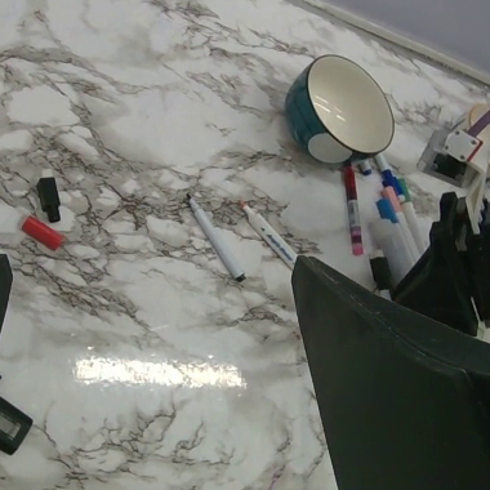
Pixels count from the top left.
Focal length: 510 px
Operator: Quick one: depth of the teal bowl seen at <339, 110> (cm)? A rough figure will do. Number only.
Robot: 50
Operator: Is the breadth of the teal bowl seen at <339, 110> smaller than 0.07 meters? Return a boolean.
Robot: false
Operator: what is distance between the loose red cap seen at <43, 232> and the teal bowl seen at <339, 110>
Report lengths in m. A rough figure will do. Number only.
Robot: 0.31
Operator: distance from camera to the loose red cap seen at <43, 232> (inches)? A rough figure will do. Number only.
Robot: 15
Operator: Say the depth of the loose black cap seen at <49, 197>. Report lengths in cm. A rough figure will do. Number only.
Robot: 38
